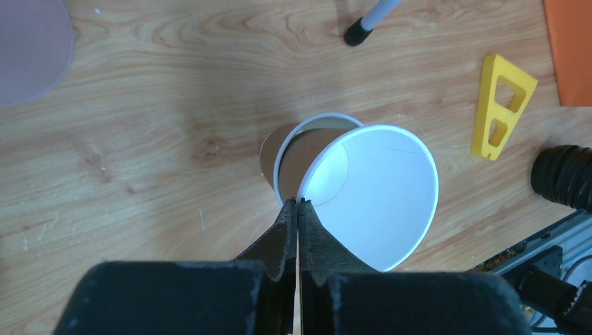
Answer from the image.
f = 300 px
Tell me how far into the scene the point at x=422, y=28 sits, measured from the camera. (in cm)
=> about 34.0 centimetres
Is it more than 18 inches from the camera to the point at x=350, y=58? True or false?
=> false
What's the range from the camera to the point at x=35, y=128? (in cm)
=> about 22.2 centimetres
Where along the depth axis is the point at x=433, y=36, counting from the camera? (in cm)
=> about 34.7 centimetres
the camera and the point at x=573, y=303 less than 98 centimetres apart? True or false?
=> true
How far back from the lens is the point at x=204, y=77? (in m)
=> about 0.261 metres
